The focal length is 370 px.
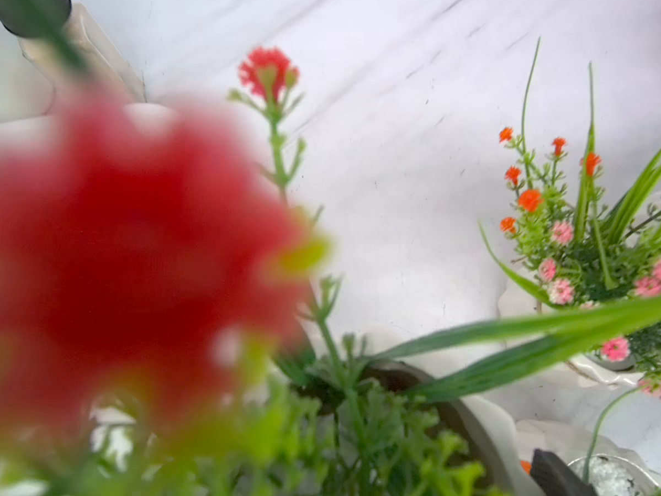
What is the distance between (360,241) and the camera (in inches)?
11.76

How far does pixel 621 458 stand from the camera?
19.5 centimetres

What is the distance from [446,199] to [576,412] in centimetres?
18.1

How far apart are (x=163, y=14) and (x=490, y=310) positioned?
0.379 m

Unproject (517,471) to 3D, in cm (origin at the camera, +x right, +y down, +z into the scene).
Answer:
(4.1, 4.6, 7.7)

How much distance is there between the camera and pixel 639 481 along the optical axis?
0.186 m

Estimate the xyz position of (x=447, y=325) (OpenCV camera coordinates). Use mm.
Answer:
(91, 56, 278)

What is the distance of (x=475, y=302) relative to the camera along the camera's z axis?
0.925ft

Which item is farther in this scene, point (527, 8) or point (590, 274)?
point (527, 8)

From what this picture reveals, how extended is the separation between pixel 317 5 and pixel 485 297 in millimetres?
293

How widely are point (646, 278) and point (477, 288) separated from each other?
144 mm

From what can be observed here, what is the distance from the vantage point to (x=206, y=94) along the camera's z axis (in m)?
0.339

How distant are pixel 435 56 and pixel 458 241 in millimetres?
167

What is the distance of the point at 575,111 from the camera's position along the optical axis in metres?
0.322

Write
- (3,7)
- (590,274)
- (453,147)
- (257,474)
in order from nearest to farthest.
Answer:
(257,474) → (590,274) → (3,7) → (453,147)

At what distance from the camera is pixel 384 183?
1.019ft

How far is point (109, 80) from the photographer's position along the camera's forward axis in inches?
11.96

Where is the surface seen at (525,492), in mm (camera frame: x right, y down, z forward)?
(41, 48, 74)

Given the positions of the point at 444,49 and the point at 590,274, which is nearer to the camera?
the point at 590,274

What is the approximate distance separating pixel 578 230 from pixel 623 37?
30.5 cm

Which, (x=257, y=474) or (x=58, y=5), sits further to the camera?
(x=58, y=5)

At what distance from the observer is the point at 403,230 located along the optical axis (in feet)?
0.982

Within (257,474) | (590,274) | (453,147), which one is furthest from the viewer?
(453,147)
